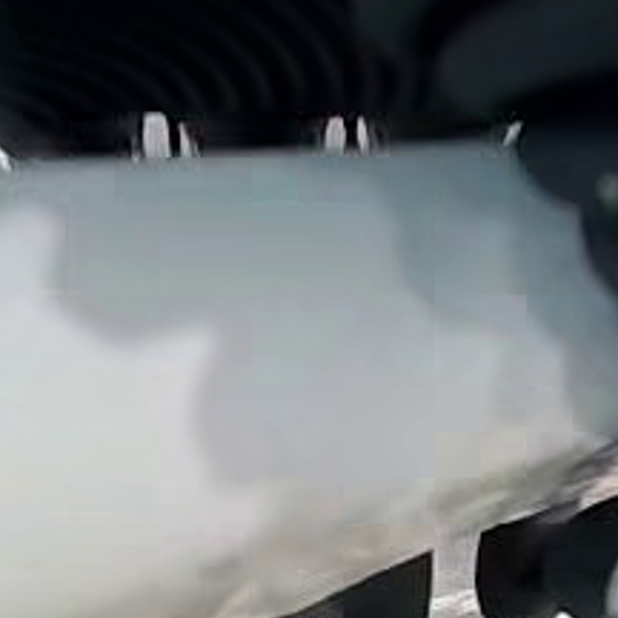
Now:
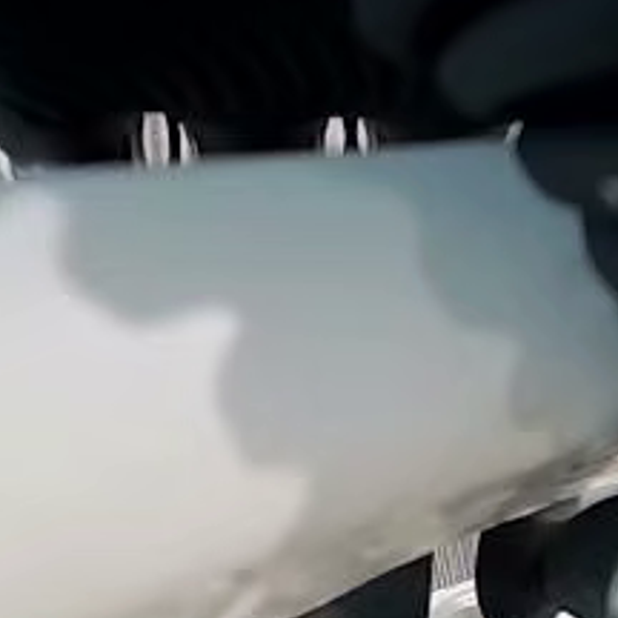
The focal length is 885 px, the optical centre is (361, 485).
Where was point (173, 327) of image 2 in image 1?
moved
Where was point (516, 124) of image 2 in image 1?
on the gripper
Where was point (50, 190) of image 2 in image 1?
moved
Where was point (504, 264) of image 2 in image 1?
moved
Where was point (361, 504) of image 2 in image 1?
moved
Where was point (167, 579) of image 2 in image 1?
moved
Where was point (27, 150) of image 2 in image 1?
on the gripper
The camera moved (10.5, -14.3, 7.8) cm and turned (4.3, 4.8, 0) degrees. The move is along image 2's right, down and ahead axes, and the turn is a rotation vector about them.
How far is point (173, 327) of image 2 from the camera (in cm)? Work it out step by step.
In image 1: it moved, so can't triangulate
Depth by eye: about 6.2 cm
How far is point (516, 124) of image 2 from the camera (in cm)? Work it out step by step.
In image 1: it moves with the camera, so can't triangulate
Depth by eye: about 6.6 cm
